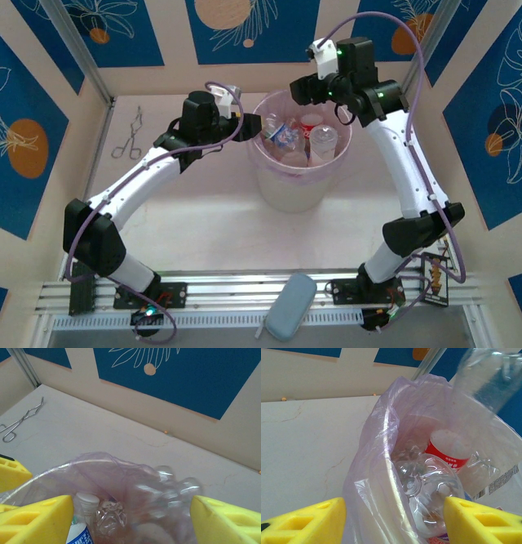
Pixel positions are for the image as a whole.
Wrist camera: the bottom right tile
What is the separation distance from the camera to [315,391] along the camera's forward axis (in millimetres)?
493

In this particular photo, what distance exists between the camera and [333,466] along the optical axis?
1.292 ft

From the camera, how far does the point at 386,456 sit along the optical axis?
94 mm

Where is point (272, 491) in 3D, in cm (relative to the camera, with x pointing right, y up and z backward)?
(-23.0, -8.9, -30.6)

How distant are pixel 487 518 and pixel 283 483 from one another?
367mm

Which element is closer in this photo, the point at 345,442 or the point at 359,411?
the point at 345,442

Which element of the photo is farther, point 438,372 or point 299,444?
point 438,372

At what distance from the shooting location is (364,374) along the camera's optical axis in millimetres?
553

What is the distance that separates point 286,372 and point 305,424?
0.136 meters

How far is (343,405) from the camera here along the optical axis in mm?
532

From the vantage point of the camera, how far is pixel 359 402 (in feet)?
1.898

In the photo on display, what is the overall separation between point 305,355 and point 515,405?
2.130ft

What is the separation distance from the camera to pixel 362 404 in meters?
0.586

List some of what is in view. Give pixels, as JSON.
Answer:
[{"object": "red-labelled bottle", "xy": [449, 452]}, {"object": "clear bottle", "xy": [432, 487]}]

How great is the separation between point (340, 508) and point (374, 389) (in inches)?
24.53

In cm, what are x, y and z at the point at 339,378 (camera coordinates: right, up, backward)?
(-16.6, 21.3, -50.6)

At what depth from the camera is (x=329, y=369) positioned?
18.04 inches

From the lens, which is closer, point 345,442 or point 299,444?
point 299,444
